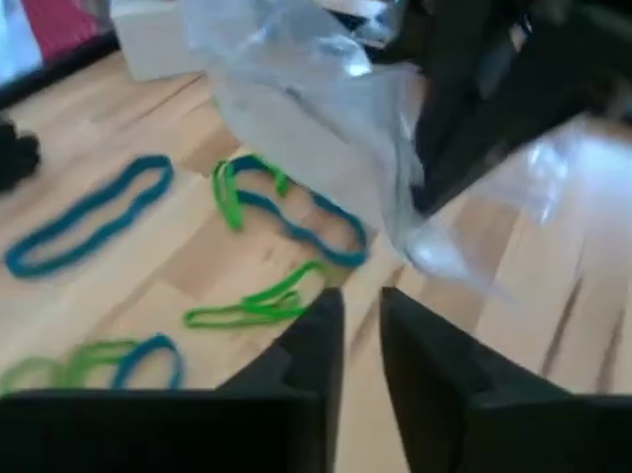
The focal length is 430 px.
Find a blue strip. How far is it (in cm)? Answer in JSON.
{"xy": [152, 161], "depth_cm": 41.1}
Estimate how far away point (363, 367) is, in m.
0.278
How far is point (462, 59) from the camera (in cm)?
13.1
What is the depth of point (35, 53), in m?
1.368
